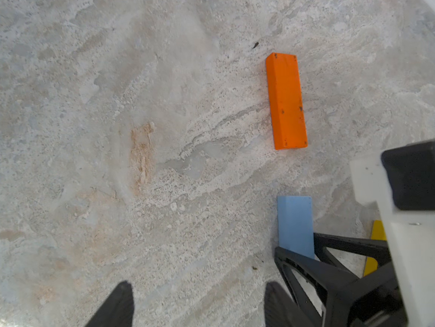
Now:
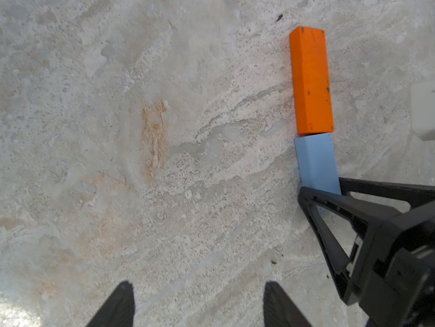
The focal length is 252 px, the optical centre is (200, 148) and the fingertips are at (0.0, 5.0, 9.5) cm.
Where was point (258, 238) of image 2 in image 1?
[240, 246]
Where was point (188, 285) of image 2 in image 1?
[174, 290]
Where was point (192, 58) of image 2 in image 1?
[176, 84]
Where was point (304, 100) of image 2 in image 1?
[279, 118]
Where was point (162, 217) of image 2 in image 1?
[149, 227]
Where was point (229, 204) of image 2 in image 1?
[211, 214]
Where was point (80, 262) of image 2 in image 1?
[74, 270]
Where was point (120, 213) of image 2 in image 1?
[110, 224]
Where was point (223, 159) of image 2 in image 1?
[205, 173]
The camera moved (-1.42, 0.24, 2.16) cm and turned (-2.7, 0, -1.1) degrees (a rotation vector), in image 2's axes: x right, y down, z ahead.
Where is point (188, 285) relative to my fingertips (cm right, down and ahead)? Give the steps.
In image 1: (174, 290)
Lens distortion: small
Without the rotation = (174, 290) rotated by (2.7, 0, 1.1) degrees = (172, 274)
Shift in x = 172 − 188 = -16 px
Pixels from centre = 172 − 200 = -28 px
Depth = (focal length × move right − pixels from centre × move ahead) / shift = (252 × (-1.42) − (-28) × 2.16) / (-16) = (-357.84 − (-60.48)) / (-16) = -297.36 / (-16) = 18.6 cm
Right of the camera ≈ -0.9 cm
Down from the camera ≈ 9.5 cm
From the fingertips = (right, down, depth) − fingertips = (-0.9, 9.5, 18.6) − (0.0, 5.0, 9.5) = (-0.9, 4.5, 9.1) cm
If I closed now, would that point be between the fingertips? no
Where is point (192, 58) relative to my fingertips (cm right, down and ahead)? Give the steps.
In image 1: (176, 84)
Lens distortion: small
Without the rotation = (176, 84) rotated by (2.7, 0, 1.1) degrees = (177, 71)
Shift in x = 177 − 192 = -15 px
Pixels from centre = 177 − 200 = -23 px
Depth = (focal length × move right − pixels from centre × move ahead) / shift = (252 × (-1.42) − (-23) × 2.16) / (-15) = (-357.84 − (-49.68)) / (-15) = -308.16 / (-15) = 20.5 cm
Right of the camera ≈ -0.6 cm
Down from the camera ≈ -6.8 cm
From the fingertips = (right, down, depth) − fingertips = (-0.6, -6.8, 20.5) − (0.0, 5.0, 9.5) = (-0.6, -11.8, 11.0) cm
If I closed now, would that point be between the fingertips? no
